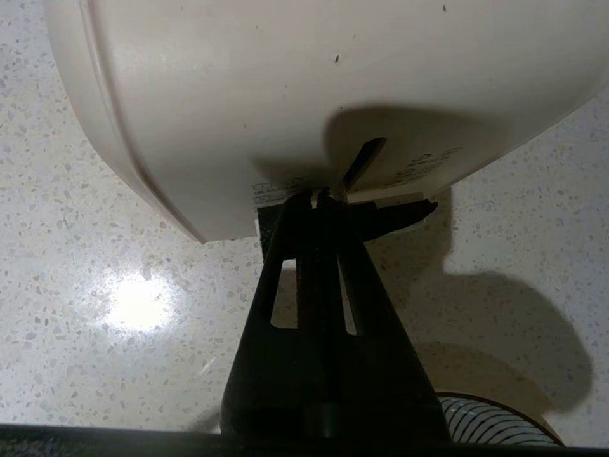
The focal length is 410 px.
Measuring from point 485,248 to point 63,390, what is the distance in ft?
0.825

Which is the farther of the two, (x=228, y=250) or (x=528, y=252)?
(x=528, y=252)

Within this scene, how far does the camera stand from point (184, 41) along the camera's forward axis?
68 millimetres

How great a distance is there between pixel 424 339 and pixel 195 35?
215 mm

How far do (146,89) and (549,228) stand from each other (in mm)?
254

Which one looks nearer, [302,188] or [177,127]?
[177,127]

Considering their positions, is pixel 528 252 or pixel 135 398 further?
pixel 528 252

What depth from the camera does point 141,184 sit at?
0.294 ft

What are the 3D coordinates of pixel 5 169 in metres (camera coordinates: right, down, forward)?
(-0.167, -0.033, 0.214)

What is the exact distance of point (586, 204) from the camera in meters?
0.259

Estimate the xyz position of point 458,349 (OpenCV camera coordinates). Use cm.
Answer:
(8.8, 7.0, 24.2)

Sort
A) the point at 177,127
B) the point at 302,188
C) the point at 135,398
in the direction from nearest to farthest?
the point at 177,127 < the point at 302,188 < the point at 135,398

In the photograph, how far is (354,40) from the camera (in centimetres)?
6.9

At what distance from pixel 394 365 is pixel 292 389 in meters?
0.019

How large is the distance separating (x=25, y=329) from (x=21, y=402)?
39mm

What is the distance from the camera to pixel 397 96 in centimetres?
7.6

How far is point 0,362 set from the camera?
8.15 inches

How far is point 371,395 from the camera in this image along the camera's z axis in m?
0.070

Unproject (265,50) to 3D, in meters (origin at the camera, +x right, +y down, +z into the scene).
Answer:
(-0.007, -0.030, 0.068)

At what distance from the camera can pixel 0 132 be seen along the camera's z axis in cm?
21.5

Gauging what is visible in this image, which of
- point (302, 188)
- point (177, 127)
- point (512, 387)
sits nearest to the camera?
point (177, 127)

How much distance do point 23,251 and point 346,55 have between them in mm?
220

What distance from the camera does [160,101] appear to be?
7.2cm
